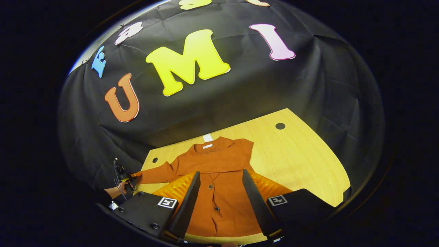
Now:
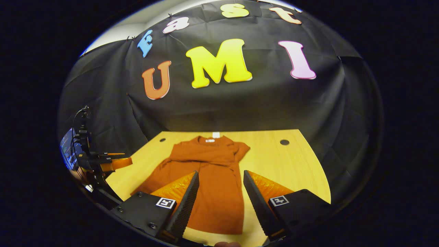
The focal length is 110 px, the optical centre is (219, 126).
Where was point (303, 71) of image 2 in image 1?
[282, 52]
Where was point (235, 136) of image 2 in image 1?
[229, 133]
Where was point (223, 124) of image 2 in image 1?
[211, 125]
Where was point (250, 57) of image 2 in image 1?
[222, 47]
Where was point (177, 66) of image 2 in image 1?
[139, 77]
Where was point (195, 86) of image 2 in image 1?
[168, 94]
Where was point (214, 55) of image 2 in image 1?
[180, 53]
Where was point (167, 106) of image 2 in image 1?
[145, 124]
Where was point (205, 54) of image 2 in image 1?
[169, 54]
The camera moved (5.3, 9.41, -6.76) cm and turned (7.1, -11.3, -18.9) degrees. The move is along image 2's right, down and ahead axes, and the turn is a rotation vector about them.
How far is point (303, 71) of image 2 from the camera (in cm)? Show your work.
In image 1: (282, 52)
Lens distortion: too large to triangulate
Depth ≈ 44.2 cm
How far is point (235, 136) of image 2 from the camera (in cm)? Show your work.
In image 1: (229, 133)
Lens distortion: small
Without the rotation = (229, 133) rotated by (-7.1, 11.3, 18.9) degrees = (246, 154)
Disparity in y = 154 - 136 = 18 px
Pixels from centre = 154 - 126 = 28 px
Depth = (focal length × move down - pixels from centre × move ahead) / disparity = (110 × 9.41 - 28 × (-6.76)) / 18 = (1035.1 - (-189.28)) / 18 = 1224.38 / 18 = 68.0 cm
